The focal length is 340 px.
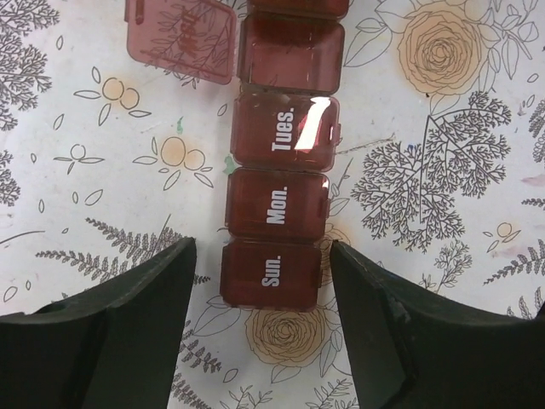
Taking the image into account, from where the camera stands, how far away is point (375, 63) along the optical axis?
148 mm

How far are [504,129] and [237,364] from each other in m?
0.17

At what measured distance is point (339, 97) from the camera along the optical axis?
0.15 m

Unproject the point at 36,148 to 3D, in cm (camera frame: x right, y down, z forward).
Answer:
(-10.0, -2.6, 14.4)

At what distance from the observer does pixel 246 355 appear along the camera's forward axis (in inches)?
6.33

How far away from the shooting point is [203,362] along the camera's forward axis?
0.525 feet

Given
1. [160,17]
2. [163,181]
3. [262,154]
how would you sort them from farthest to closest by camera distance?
[163,181] → [262,154] → [160,17]

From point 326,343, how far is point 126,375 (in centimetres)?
10.5

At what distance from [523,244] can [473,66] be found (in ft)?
0.29

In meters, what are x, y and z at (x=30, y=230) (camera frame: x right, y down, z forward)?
(-0.106, 0.010, 0.148)

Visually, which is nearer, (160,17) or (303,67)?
(160,17)

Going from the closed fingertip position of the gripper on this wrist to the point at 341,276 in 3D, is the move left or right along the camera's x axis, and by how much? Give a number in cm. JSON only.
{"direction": "right", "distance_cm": 3.2}

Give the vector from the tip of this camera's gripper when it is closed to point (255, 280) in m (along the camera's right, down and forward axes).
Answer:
(-0.003, 0.011, -0.017)

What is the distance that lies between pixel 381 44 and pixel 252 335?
0.479 feet

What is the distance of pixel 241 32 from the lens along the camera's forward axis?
126 millimetres

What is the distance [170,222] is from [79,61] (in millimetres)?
79

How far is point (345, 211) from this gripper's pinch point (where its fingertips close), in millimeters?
42

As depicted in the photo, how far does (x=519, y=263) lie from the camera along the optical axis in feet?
0.54

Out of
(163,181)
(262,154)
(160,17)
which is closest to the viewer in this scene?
(160,17)

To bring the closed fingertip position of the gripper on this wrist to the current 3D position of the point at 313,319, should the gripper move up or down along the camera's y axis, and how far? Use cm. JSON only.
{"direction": "down", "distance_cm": 3.6}

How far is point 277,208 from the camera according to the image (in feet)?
0.43

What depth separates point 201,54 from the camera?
0.376 ft

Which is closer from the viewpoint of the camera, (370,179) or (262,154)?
(262,154)

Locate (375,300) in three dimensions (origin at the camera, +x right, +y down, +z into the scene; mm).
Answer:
(30, 25, 91)

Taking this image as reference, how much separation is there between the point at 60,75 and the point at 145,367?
4.89 inches

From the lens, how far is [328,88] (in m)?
0.13

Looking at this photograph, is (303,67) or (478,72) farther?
(478,72)
